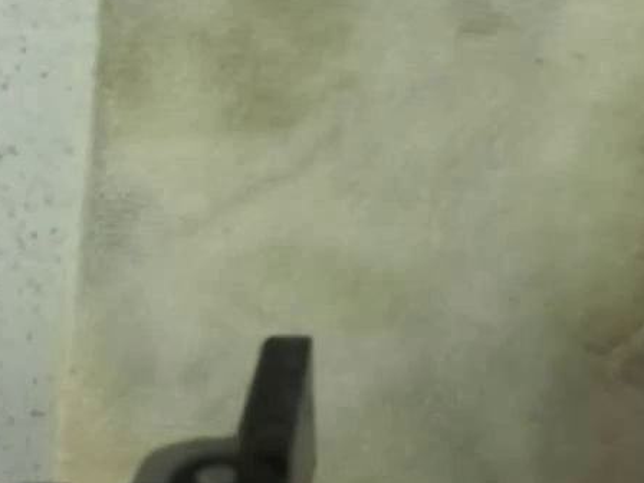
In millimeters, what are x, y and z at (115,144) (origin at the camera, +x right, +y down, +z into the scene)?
(-46, -22, 238)

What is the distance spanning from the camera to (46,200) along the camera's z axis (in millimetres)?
243

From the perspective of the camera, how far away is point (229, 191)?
0.239 meters

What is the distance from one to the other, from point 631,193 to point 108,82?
119mm

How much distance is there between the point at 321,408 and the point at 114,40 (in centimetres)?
9.6

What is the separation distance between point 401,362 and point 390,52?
72mm

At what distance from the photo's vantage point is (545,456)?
247 millimetres

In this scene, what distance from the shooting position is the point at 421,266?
0.788 ft

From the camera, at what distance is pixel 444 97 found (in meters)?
0.232

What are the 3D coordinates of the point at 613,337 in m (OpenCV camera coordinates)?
(0.067, 0.022, 0.240)

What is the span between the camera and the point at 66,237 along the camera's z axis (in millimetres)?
245

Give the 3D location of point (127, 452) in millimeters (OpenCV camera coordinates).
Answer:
(-46, 50, 255)

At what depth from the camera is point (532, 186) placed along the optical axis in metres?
0.235

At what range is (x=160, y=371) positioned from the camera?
24.9 cm

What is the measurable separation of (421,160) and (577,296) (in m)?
0.048

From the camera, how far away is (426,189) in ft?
0.776

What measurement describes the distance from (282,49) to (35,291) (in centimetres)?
8.0

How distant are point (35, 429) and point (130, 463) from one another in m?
0.024
